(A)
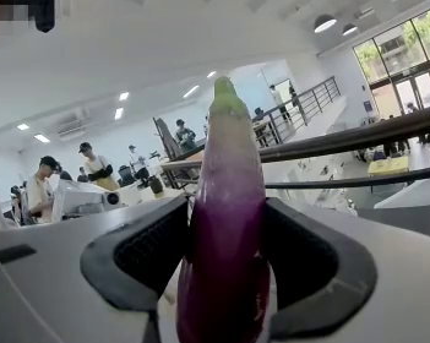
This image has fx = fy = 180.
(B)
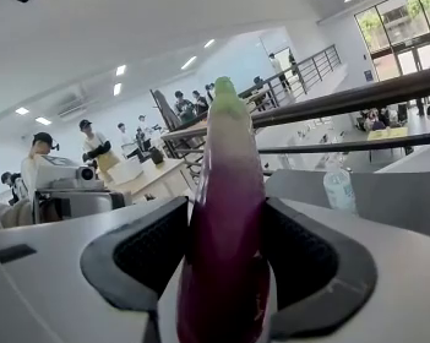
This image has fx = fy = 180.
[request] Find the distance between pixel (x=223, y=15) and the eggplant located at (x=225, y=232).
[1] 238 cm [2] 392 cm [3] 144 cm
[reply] [2]
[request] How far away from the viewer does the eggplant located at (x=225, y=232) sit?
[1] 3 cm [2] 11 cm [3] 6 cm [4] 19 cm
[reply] [2]
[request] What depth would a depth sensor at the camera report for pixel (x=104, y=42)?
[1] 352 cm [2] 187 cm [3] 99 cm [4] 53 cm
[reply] [2]
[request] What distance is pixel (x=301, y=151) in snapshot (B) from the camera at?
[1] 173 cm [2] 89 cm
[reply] [2]
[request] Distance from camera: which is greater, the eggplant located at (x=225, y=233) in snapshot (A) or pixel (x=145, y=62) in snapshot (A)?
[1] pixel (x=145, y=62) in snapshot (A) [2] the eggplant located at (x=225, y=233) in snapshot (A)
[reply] [1]
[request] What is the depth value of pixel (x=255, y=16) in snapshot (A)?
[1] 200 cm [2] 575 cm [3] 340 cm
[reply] [3]
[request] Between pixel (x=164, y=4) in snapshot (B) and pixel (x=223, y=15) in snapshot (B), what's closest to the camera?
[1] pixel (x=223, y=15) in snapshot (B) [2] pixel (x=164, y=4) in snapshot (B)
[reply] [2]
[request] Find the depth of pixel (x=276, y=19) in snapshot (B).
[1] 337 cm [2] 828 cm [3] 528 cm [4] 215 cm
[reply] [1]
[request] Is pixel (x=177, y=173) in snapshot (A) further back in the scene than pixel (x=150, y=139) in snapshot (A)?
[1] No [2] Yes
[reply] [1]
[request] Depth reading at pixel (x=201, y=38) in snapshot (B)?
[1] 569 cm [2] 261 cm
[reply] [2]
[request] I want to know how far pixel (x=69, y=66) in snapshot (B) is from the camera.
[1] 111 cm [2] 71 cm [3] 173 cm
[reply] [3]
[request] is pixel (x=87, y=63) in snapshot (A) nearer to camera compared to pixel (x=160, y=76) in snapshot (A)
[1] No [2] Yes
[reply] [2]
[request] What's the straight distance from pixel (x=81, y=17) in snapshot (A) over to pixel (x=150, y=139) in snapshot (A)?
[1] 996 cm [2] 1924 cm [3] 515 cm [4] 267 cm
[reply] [3]
